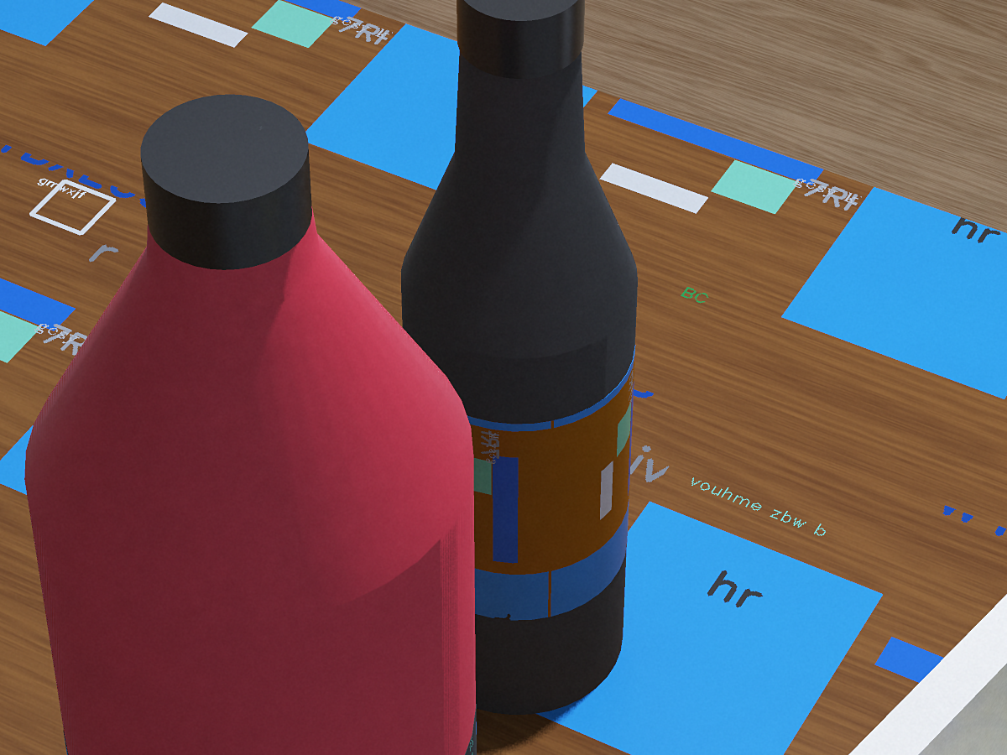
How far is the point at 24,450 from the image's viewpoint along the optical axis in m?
0.935

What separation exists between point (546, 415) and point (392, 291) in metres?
0.212

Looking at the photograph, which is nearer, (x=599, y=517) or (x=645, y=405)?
(x=599, y=517)

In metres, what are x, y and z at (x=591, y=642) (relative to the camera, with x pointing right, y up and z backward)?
(0.024, -0.073, -0.853)

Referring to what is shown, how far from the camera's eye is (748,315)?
0.978m

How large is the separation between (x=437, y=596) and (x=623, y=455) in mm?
215

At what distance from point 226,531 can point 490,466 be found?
224 mm

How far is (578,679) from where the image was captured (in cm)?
86.0

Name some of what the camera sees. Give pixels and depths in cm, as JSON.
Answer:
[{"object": "bottle", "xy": [533, 353], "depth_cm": 76.5}]

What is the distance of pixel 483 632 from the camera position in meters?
0.840

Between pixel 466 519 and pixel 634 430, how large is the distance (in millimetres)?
336

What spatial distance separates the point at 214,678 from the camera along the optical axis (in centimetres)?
59.2

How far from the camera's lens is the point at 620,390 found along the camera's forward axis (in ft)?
2.607

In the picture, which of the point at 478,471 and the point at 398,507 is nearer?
the point at 398,507

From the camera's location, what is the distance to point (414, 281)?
77.6cm

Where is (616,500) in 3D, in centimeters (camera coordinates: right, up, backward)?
(3.0, -3.3, -82.3)

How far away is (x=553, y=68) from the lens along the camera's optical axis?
0.724m

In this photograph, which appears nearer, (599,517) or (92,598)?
(92,598)
